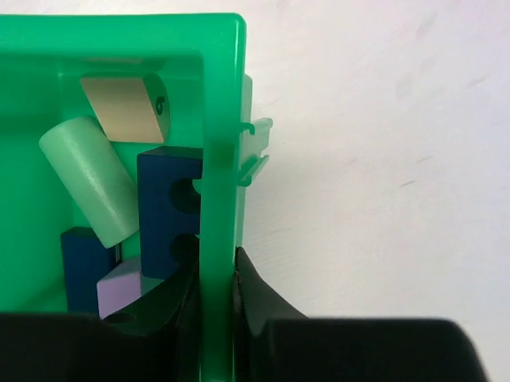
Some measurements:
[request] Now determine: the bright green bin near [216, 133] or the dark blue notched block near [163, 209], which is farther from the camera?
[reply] The dark blue notched block is the farther one.
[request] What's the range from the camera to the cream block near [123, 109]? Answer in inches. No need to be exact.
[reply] Its depth is about 6 in.
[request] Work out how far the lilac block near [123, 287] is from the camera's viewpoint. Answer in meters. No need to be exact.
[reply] The depth is 0.17 m.
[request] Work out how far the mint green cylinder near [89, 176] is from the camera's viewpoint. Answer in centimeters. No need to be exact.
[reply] 16 cm from the camera.
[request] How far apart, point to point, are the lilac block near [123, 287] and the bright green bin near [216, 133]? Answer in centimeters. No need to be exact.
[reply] Roughly 11 cm.
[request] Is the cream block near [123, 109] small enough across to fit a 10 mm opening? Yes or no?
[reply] no
